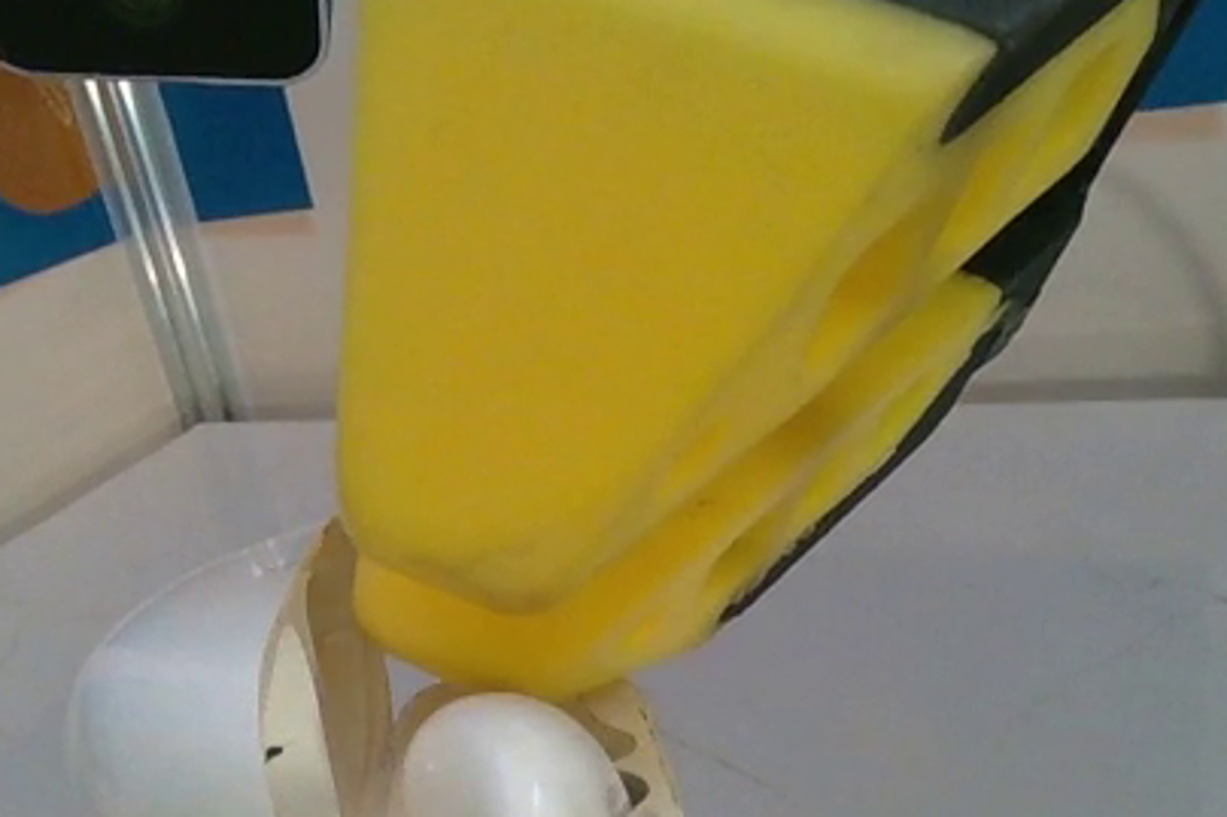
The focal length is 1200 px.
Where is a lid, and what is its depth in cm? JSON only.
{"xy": [229, 712], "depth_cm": 7.0}
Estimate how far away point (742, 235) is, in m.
0.06
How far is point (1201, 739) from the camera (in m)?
0.35
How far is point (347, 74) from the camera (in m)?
0.73
